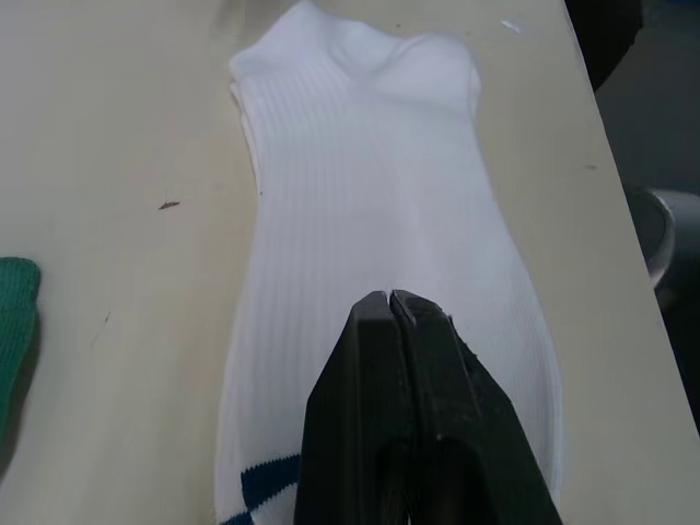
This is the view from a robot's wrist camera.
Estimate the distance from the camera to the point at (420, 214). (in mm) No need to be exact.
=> 147
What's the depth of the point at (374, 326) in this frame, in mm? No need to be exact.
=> 74
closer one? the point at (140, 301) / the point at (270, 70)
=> point at (140, 301)
